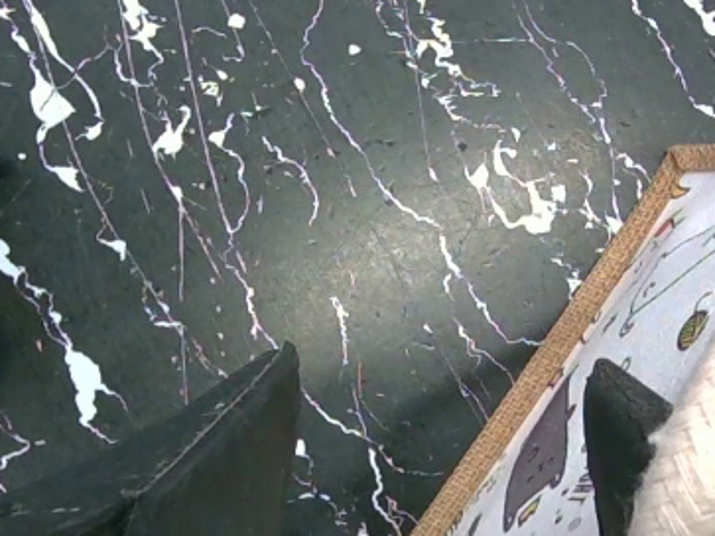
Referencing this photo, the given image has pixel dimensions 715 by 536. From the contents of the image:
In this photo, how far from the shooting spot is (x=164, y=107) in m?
0.32

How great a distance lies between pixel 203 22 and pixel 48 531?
0.28m

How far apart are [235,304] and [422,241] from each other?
7.8 centimetres

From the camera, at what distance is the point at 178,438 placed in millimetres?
106

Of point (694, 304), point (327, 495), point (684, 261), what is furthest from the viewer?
point (327, 495)

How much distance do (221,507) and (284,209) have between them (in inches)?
8.42

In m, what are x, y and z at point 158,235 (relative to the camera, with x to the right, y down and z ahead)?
(-0.077, -0.013, 0.312)

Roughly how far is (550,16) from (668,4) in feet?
0.18

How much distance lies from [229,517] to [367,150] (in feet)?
0.73

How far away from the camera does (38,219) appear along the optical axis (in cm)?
31.1

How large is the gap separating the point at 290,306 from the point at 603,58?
6.64 inches

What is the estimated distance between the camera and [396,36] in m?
0.32

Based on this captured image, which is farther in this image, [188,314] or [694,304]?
[188,314]

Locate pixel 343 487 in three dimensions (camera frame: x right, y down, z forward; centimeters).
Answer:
(-0.5, 8.6, 30.3)

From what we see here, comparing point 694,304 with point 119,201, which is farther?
point 119,201

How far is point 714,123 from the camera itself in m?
0.32

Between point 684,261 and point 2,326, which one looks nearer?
point 684,261

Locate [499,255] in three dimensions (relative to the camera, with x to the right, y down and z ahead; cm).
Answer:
(5.8, -0.5, 31.3)

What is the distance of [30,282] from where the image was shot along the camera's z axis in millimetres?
309

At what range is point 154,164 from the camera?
0.31 metres

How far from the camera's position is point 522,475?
0.783 ft

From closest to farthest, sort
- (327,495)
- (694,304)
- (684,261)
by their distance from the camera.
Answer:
1. (694,304)
2. (684,261)
3. (327,495)

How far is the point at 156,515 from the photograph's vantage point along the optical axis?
8.6 cm
